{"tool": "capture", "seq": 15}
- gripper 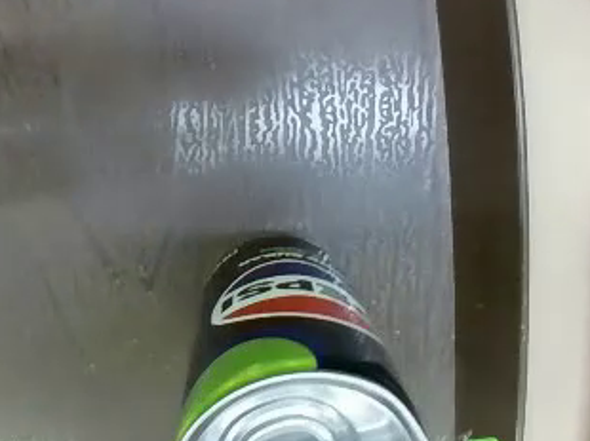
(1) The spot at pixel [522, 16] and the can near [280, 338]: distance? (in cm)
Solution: 16.0 cm.
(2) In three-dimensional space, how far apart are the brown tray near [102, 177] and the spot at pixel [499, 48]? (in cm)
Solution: 13.7 cm.
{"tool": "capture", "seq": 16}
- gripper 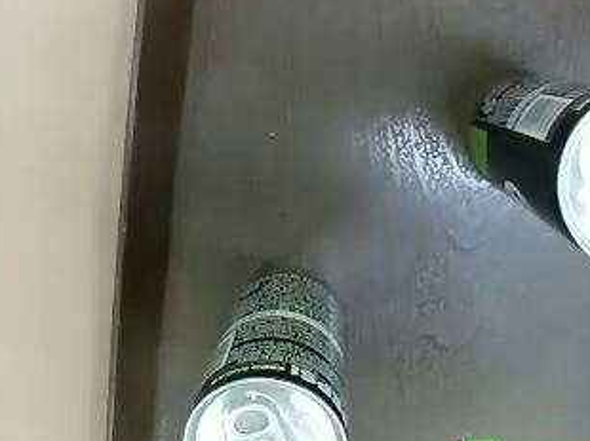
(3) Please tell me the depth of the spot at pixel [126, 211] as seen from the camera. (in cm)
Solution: 28.5 cm.
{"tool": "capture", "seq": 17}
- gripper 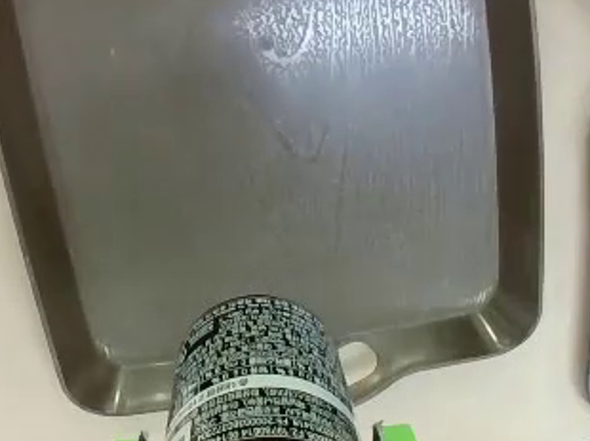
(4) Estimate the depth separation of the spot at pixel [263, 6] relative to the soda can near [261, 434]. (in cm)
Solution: 21.8 cm.
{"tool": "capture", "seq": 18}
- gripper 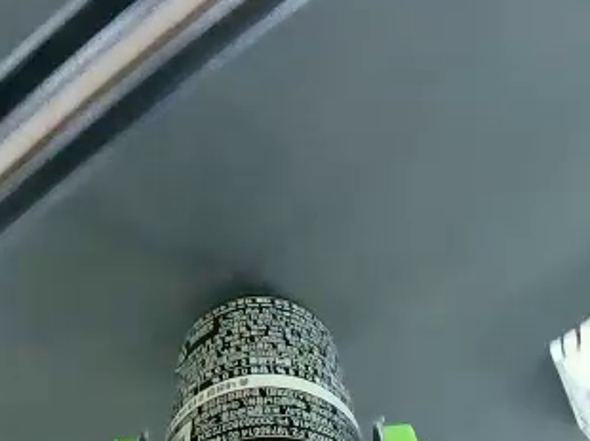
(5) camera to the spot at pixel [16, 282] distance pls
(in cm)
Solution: 21.2 cm.
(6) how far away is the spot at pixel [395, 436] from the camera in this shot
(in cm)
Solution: 13.7 cm.
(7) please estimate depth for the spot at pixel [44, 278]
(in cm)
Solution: 21.3 cm.
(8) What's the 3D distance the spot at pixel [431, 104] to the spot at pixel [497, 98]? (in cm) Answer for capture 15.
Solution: 2.4 cm.
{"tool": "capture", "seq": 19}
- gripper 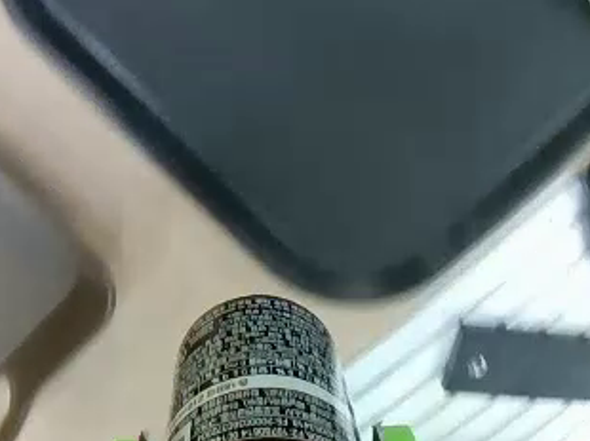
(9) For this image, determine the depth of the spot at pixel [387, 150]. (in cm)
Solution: 32.2 cm.
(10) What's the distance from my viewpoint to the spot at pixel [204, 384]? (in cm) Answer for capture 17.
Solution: 15.3 cm.
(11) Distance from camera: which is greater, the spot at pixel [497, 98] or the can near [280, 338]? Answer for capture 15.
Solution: The spot at pixel [497, 98].
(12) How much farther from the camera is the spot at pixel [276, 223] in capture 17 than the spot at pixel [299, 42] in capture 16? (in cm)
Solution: 9.5 cm.
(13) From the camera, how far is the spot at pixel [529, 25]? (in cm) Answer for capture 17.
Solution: 34.2 cm.
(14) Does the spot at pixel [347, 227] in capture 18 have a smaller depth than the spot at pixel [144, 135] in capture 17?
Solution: Yep.
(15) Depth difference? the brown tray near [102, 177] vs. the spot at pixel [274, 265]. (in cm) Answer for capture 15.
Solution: 3.1 cm.
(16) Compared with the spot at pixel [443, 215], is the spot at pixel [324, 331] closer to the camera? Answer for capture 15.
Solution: Yep.
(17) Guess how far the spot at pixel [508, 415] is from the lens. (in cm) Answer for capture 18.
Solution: 27.1 cm.
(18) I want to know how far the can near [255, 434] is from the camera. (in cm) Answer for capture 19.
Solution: 12.9 cm.
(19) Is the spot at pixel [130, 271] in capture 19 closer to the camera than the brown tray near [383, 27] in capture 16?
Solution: Nope.
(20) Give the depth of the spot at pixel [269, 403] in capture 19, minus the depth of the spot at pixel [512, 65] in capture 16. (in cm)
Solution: -15.0 cm.
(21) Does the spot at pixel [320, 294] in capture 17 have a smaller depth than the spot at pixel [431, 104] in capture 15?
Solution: Nope.
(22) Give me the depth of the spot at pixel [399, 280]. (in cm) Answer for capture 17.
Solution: 40.5 cm.
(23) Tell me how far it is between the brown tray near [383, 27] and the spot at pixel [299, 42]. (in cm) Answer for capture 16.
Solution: 3.7 cm.
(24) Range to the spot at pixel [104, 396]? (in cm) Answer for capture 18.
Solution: 23.3 cm.
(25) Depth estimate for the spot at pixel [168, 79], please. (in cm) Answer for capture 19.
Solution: 29.9 cm.
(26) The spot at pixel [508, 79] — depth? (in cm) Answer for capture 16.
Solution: 29.1 cm.
